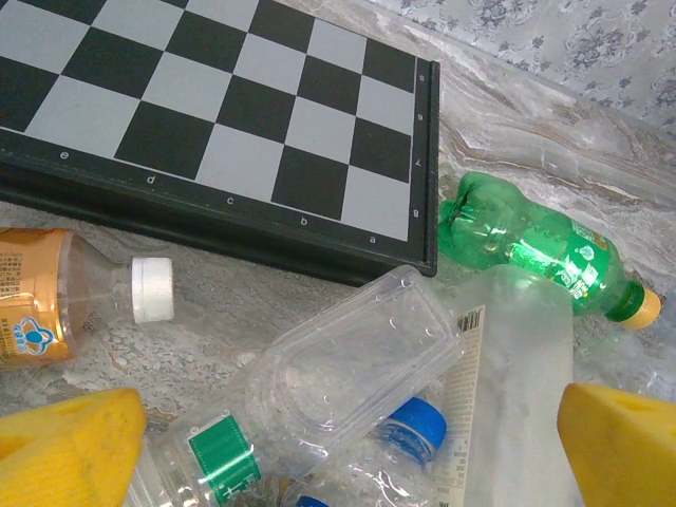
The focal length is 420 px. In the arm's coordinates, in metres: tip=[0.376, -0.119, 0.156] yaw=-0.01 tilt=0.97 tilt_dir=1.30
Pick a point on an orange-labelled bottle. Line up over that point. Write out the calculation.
Orange-labelled bottle: at (32, 296)
Where the gripper would land: (273, 435)
Offset right in the image ≈ -0.096 m
Offset up in the image ≈ 0.044 m
Image right, in the arm's axes = (cos(yaw), sin(yaw)) = (cos(-0.01), sin(-0.01)) = (1.000, -0.010)
Image up, in the arm's axes = (-sin(yaw), cos(yaw)) = (0.010, 1.000)
Move = offset right × image right + offset up × image up = -0.096 × (1.000, -0.010) + 0.044 × (0.010, 1.000) = (-0.096, 0.045) m
Goal = tip + move = (0.376, -0.119) + (-0.096, 0.045) = (0.280, -0.074) m
Distance to move = √((-0.096)² + 0.045²) = 0.106 m
Already lined up (within 0.02 m)? 0.106 ≥ 0.02, so no
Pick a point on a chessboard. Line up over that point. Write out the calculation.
Chessboard: at (210, 106)
Where the gripper would land: (273, 435)
Offset right in the image ≈ -0.049 m
Offset up in the image ≈ 0.170 m
Image right, in the arm's axes = (cos(yaw), sin(yaw)) = (cos(-0.01), sin(-0.01)) = (1.000, -0.010)
Image up, in the arm's axes = (-sin(yaw), cos(yaw)) = (0.010, 1.000)
Move = offset right × image right + offset up × image up = -0.049 × (1.000, -0.010) + 0.170 × (0.010, 1.000) = (-0.047, 0.170) m
Goal = tip + move = (0.376, -0.119) + (-0.047, 0.170) = (0.329, 0.051) m
Distance to move = √((-0.047)² + 0.170²) = 0.176 m
Already lined up (within 0.02 m)? 0.176 ≥ 0.02, so no
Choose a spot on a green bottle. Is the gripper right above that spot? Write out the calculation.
Green bottle: at (533, 248)
Where the gripper would land: (273, 435)
Offset right in the image ≈ 0.150 m
Offset up in the image ≈ 0.108 m
Image right, in the arm's axes = (cos(yaw), sin(yaw)) = (cos(-0.01), sin(-0.01)) = (1.000, -0.010)
Image up, in the arm's axes = (-sin(yaw), cos(yaw)) = (0.010, 1.000)
Move = offset right × image right + offset up × image up = 0.150 × (1.000, -0.010) + 0.108 × (0.010, 1.000) = (0.151, 0.106) m
Goal = tip + move = (0.376, -0.119) + (0.151, 0.106) = (0.527, -0.013) m
Distance to move = √(0.151² + 0.106²) = 0.184 m
Lined up (within 0.02 m)? 0.184 ≥ 0.02, so no
